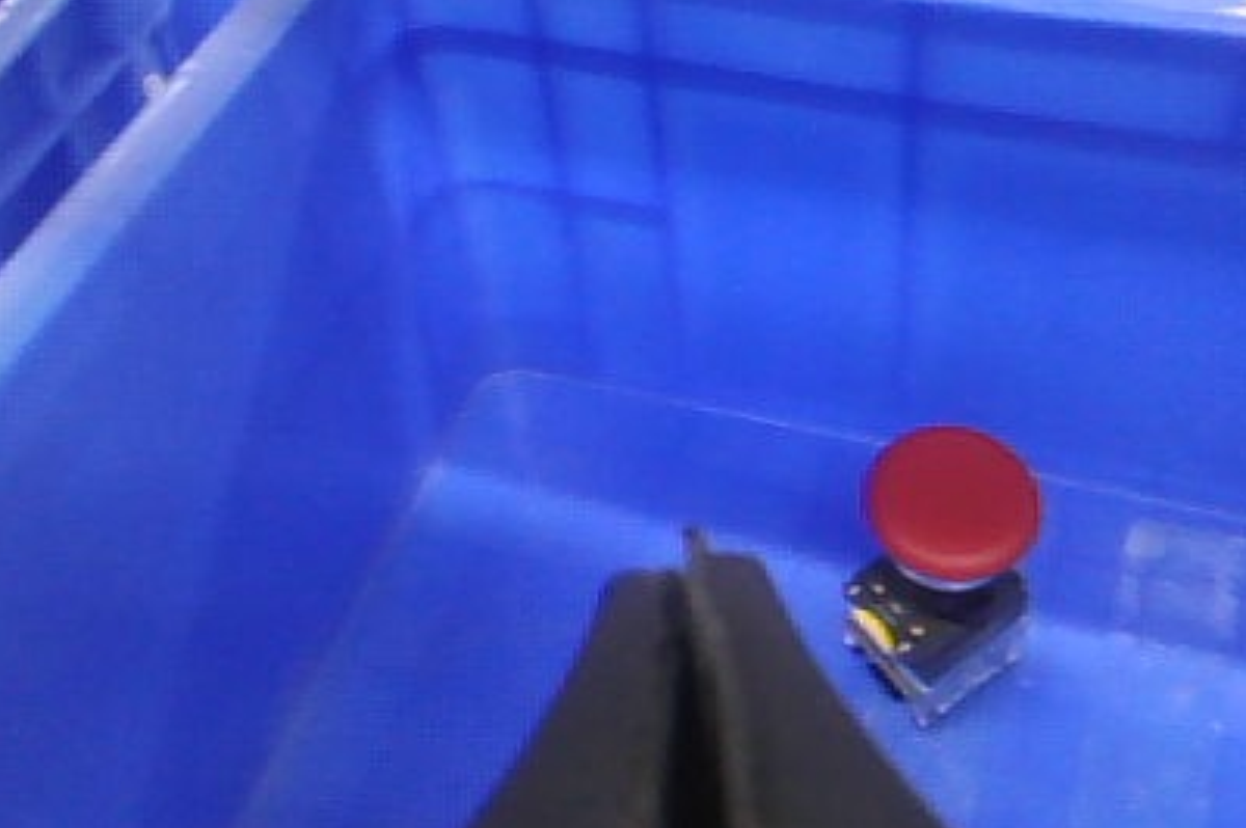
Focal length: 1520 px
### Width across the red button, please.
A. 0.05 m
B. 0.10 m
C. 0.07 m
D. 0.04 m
D. 0.04 m

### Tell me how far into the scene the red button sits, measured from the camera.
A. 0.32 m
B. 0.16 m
A. 0.32 m

